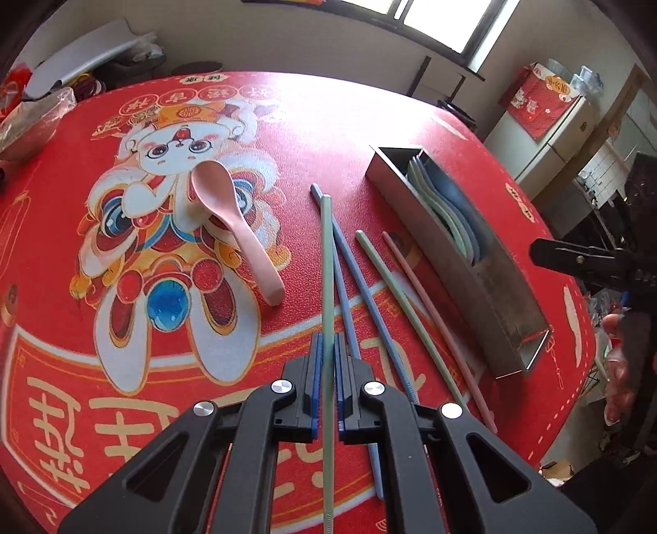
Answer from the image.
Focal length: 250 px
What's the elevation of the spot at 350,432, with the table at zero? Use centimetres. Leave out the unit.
9.2
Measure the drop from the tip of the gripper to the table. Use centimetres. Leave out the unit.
4.1
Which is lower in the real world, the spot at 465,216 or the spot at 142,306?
spot at 142,306
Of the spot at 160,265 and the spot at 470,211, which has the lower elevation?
spot at 160,265
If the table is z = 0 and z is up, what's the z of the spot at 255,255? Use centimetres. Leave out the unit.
1.8
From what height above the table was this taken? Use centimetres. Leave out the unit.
16.6
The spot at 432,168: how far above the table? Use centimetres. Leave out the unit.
3.1
